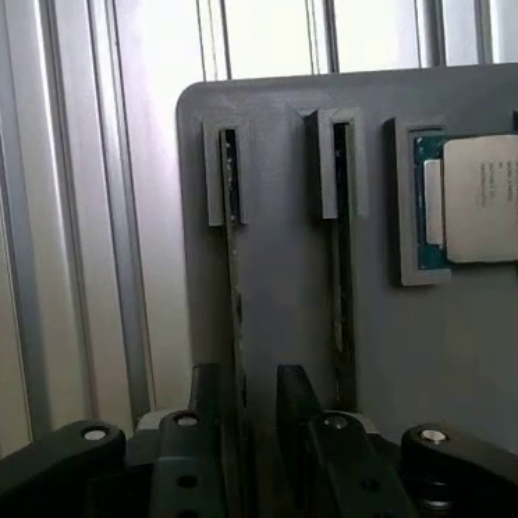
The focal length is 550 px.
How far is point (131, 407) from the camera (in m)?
0.21
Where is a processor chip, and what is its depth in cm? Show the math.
Pixel: (499, 177)
Endpoints: (497, 136), (502, 261)
Apparent size = √((502 - 497)² + (261 - 136)²) = 125 px
Real size ≈ 4.2 cm
Depth = focal length · real size / apparent size = 550 · 4.2 / 125 = 18.5 cm
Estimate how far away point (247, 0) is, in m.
0.20
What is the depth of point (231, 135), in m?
0.17
